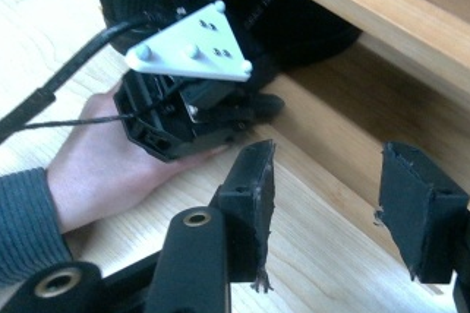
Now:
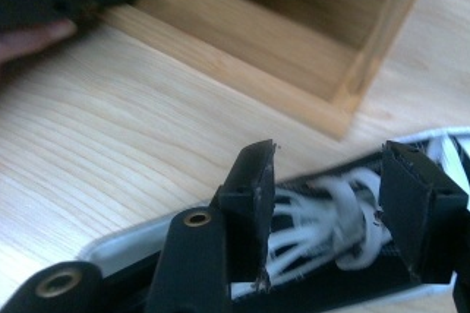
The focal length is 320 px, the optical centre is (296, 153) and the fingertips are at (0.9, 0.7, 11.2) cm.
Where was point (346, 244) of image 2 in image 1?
out of view
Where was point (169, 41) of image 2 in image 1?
[298, 164]
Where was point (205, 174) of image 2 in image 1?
[314, 301]
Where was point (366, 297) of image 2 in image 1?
out of view
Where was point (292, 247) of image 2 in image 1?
out of view
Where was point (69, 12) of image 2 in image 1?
[233, 141]
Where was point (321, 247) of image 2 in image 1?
out of view
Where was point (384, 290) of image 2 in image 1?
out of view
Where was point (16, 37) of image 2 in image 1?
[191, 157]
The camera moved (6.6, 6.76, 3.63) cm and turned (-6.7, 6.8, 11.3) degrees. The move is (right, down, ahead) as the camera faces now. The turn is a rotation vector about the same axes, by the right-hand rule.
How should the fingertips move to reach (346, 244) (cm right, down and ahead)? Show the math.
Match in image 1: out of view, so can't triangulate
Depth by eye ≈ 17.0 cm
Right of the camera = (x - centre x) · depth / focal length = (346 - 296) · 17.0 / 320 = 2.7 cm
Down from the camera = (y - centre y) · depth / focal length = (244 - 153) · 17.0 / 320 = 4.8 cm
From the fingertips = (right, down, depth) - fingertips = (2.7, 4.8, 17.0) - (0.9, 0.7, 11.2) = (1.8, 4.1, 5.8) cm
Between the fingers? no
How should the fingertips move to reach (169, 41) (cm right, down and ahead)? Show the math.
Match in image 1: (298, 164)
Lens distortion: small
With the camera's turn undone = (298, 164) rotated by (6.7, -6.8, -11.3) degrees = (258, 130)
Parallax in x = 258 - 169 = 89 px
Pixels from centre = 258 - 296 = -38 px
Depth = (focal length · move right - pixels from centre · move ahead) / parallax = (320 · 6.6 - (-38) · 3.63) / 89 = (2112 - (-137.94)) / 89 = 2249.94 / 89 = 25.3 cm
Right of the camera ≈ -10.2 cm
Down from the camera ≈ -8.9 cm
From the fingertips = (right, down, depth) - fingertips = (-10.2, -8.9, 25.3) - (0.9, 0.7, 11.2) = (-11.1, -9.6, 14.1) cm
Between the fingers? no
